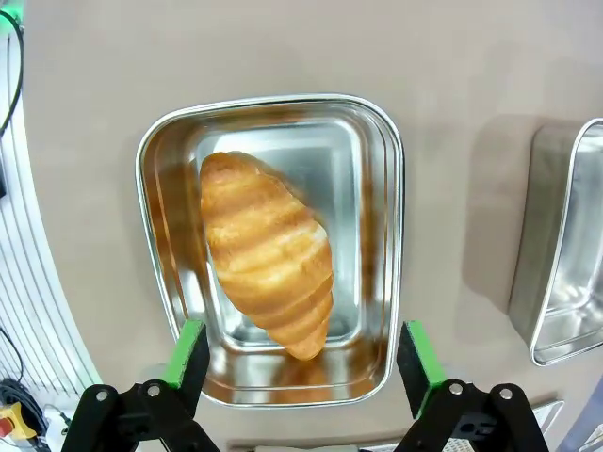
please estimate depth for the spot at column 592, row 316
I need it in centimeters. Tell me briefly. Somewhere near 22.1 cm.
How far is it from the spot at column 592, row 316 over to the spot at column 93, row 79 (centimeters)? Tell me briefly. Around 44.4 cm.
Tell me how far into the scene the spot at column 289, row 349 sits, measured from the camera. I need it in centimeters. Tell me briefly. Depth: 21.9 cm.
Report the depth value at the spot at column 433, row 341. I need it in centimeters. Tell me briefly. Roughly 25.5 cm.
Can you tell how far the spot at column 496, row 176 is from the camera (centimeters)? Tell me briefly. Roughly 20.8 cm from the viewpoint.
Could you estimate how far the spot at column 14, row 219 is from the camera (centimeters)? Tell me briefly. Somewhere near 36.1 cm.
what depth is the spot at column 460, row 23 at
I need it in centimeters. Tell me briefly. Maybe 17.3 cm.
